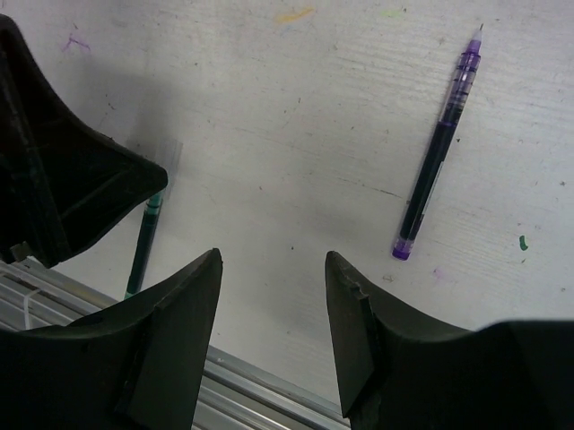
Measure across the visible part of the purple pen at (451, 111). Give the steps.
Real size ≈ 12.3 cm
Opposite edges: (400, 258), (482, 26)
Size in pixels = √((482 - 400)² + (258 - 26)²) = 246 px
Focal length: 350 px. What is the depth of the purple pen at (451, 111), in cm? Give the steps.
Distance = focal length · real size / size in pixels = 350 · 12.3 / 246 = 17.5 cm
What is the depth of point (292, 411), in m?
0.266
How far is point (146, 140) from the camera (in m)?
0.244
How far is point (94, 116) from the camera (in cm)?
25.3
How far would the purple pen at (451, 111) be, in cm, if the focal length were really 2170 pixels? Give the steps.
Distance = focal length · real size / size in pixels = 2170 · 12.3 / 246 = 108.5 cm
